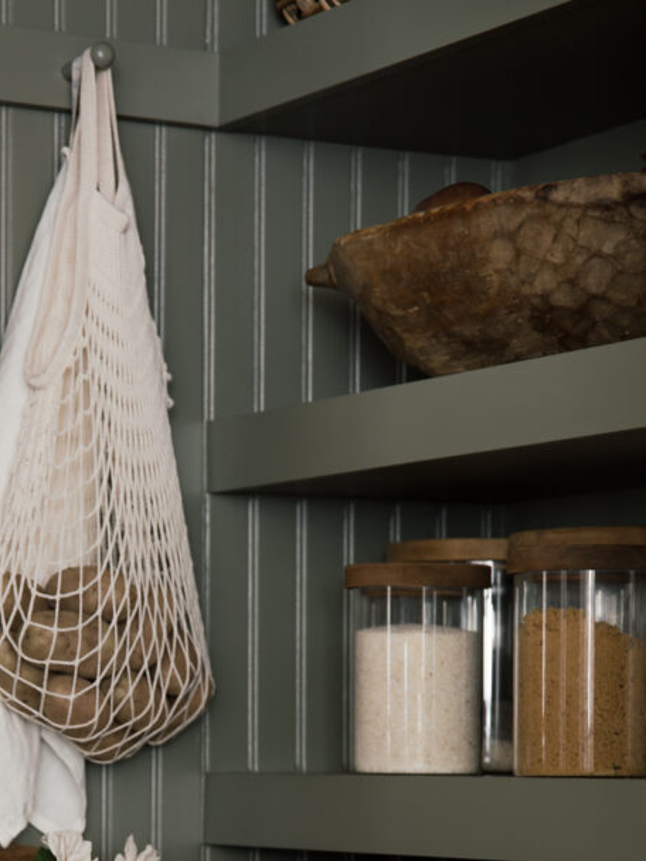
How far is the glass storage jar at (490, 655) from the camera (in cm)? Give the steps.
Edges: (462, 537), (483, 771)
True size ≈ 20.6 cm
Apparent size = √((483 - 462)² + (771 - 537)²) = 235 px
Focal length ≈ 2930 px
Distance = focal length · true size / apparent size = 2930 · 20.6 / 235 = 256.8 cm
